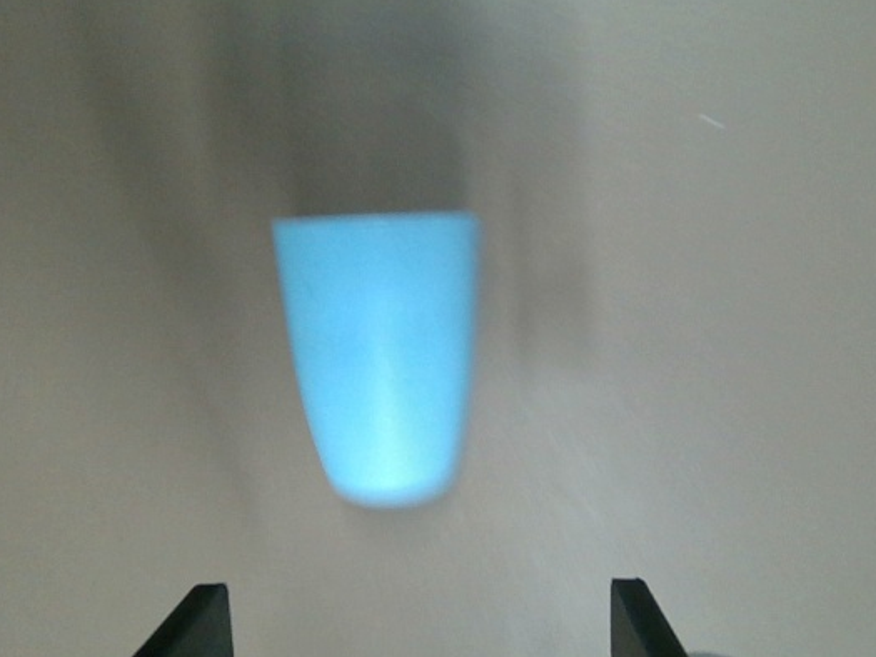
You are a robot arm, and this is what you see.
Is the small light-blue tapered plastic cup @ (379,356) inside 190 millimetres of the manipulator's finger tips? Return JSON. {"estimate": true}
